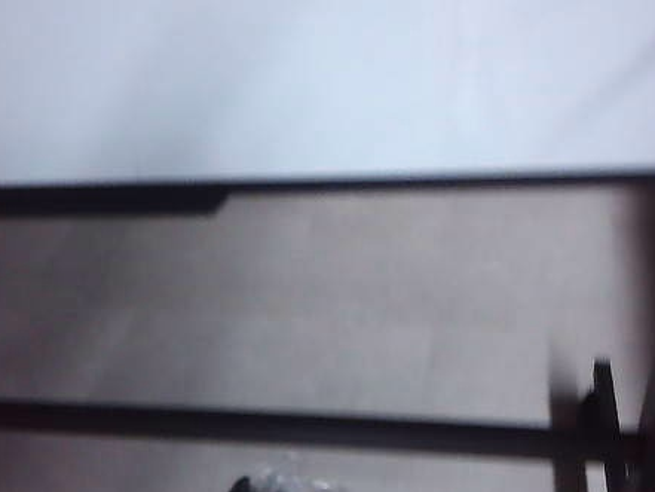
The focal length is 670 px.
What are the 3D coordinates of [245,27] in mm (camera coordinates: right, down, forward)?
(-50, -133, 406)

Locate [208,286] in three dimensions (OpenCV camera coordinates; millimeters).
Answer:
(-252, 85, 1433)

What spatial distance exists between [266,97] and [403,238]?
1.012 metres

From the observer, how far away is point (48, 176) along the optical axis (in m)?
0.528

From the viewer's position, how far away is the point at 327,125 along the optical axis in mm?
446

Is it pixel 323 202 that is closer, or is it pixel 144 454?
pixel 144 454

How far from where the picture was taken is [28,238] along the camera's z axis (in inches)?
66.36

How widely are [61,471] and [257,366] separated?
37.2 cm

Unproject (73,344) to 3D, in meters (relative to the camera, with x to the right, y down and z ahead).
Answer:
(-0.518, 0.199, 1.385)

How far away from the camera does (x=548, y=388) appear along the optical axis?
1.102 m

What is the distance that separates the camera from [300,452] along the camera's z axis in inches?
43.37

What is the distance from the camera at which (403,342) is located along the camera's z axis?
1226mm

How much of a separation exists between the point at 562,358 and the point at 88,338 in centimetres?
91.5

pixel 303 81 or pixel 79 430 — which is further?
pixel 79 430

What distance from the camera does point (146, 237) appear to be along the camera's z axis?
1600 millimetres

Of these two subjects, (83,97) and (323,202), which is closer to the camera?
(83,97)

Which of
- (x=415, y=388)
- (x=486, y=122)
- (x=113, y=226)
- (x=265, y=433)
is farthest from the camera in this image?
(x=113, y=226)

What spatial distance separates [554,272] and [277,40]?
100.0 centimetres

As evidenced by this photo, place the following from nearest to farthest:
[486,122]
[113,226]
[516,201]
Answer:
[486,122]
[516,201]
[113,226]

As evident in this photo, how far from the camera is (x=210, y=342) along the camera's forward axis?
1.315m

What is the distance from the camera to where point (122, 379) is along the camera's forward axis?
1.290 metres

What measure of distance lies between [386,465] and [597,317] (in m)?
0.454

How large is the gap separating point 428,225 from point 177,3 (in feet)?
3.577
